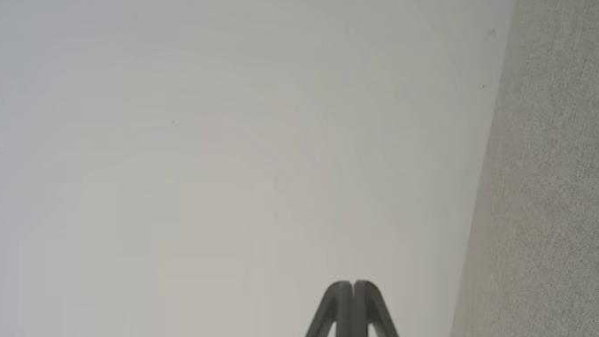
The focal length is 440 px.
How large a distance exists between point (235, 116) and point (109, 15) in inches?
7.59

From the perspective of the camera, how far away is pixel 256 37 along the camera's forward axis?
1.829 feet

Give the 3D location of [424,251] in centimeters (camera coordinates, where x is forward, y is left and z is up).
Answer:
(58.2, -17.4, -11.7)

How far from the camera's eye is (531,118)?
281 millimetres

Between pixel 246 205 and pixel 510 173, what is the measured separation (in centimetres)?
35.6

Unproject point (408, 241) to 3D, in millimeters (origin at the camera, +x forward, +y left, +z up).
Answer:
(578, -149, -102)

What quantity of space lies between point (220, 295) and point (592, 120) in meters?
0.520

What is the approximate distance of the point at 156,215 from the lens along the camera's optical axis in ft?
1.957

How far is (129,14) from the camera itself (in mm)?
569

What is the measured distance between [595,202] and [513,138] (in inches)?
4.77

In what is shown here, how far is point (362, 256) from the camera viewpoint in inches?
23.00

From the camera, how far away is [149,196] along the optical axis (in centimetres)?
59.5

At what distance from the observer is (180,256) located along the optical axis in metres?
0.600

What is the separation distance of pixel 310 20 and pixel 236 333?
43.6 centimetres

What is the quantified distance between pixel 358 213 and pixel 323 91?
0.538 feet

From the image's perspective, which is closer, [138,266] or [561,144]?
[561,144]

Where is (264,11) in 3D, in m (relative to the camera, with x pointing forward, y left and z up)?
(0.557, 0.042, 0.189)

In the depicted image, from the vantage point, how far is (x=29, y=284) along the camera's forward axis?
24.75 inches

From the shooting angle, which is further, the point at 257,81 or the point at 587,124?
the point at 257,81

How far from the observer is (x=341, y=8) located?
54.5cm

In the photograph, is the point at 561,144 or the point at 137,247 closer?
the point at 561,144
